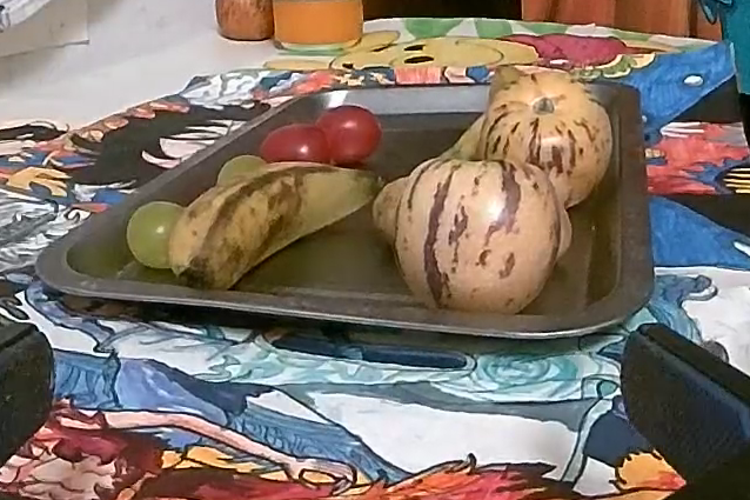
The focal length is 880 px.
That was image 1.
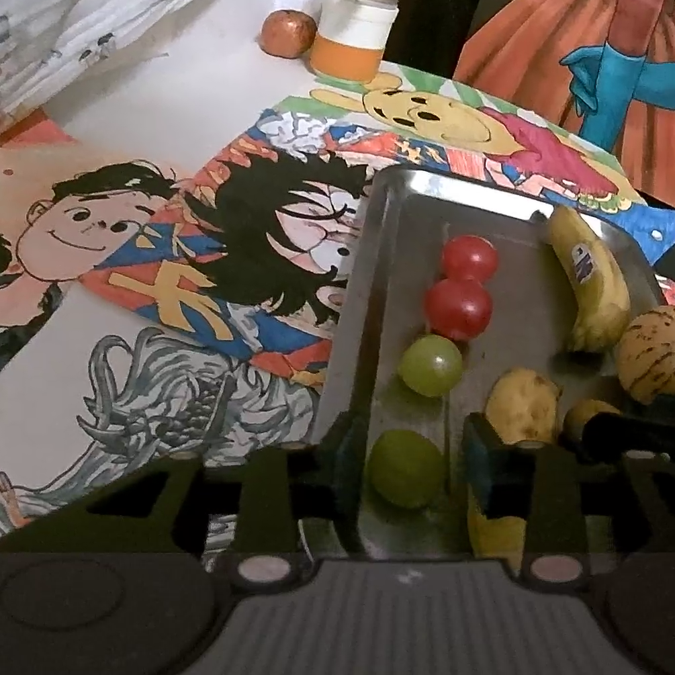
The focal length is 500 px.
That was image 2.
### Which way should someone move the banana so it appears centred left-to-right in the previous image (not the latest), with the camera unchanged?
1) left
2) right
2

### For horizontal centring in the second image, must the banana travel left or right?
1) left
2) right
1

